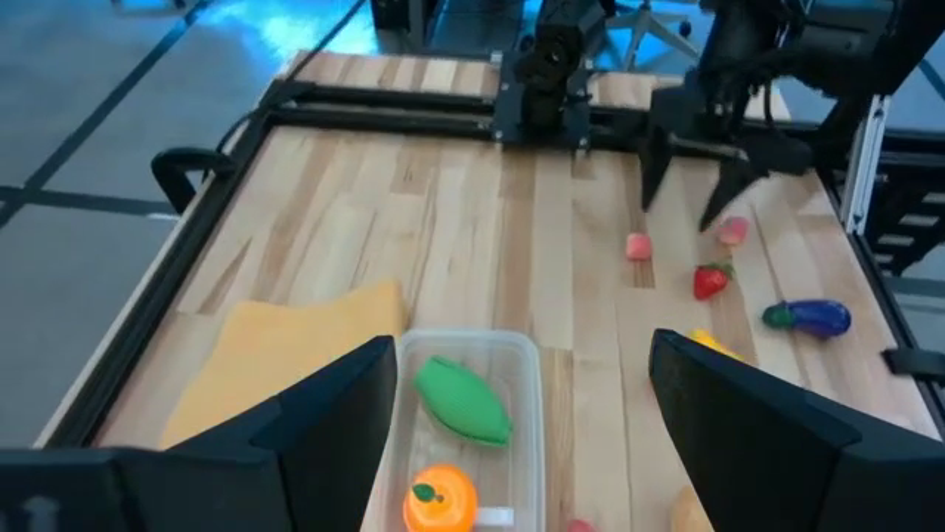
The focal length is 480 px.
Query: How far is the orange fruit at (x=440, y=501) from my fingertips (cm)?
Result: Distance is 26.5cm.
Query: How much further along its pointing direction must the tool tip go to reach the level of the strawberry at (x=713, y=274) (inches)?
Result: Something like 13.9in.
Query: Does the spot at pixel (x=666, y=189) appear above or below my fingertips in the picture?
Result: The spot at pixel (x=666, y=189) appears above the fingertips in the picture.
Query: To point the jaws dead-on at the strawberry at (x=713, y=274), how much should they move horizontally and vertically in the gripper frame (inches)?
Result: Move 8.9in right and 4.3in down.
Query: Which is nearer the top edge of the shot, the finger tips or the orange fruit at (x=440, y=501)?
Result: The finger tips are nearer the top of the shot than the orange fruit at (x=440, y=501).
